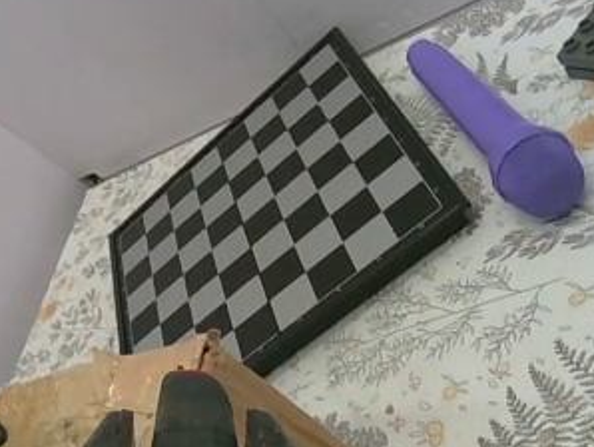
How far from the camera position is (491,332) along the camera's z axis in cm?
47.9

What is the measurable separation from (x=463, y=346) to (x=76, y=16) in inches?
21.61

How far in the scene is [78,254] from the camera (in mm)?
916

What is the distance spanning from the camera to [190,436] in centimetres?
12.9

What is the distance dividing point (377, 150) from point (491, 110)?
0.105 m

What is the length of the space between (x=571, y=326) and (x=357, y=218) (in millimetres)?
185

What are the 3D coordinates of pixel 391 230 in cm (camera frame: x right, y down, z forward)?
(6.4, 0.6, 55.6)

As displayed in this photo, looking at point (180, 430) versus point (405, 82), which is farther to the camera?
point (405, 82)

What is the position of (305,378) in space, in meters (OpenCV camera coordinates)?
(0.006, 0.110, 0.554)

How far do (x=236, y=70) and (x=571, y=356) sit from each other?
1.670ft

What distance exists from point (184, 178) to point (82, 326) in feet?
0.622

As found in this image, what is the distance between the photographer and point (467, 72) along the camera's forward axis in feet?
1.938

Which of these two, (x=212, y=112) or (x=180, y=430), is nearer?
(x=180, y=430)

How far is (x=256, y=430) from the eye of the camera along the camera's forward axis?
0.133 m

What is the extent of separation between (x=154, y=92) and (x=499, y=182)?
49.6 cm

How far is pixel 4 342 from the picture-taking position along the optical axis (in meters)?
0.900

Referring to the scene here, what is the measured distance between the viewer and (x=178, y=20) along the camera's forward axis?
801 millimetres

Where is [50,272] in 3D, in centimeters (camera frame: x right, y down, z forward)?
(-31.6, 6.1, 98.0)

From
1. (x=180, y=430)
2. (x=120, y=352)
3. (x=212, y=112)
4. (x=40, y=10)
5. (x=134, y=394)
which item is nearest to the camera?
(x=180, y=430)

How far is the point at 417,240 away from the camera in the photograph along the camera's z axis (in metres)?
0.536

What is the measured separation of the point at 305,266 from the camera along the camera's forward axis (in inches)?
23.35

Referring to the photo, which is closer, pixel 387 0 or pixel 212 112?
pixel 387 0

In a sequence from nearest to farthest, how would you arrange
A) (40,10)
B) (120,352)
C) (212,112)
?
(120,352)
(40,10)
(212,112)
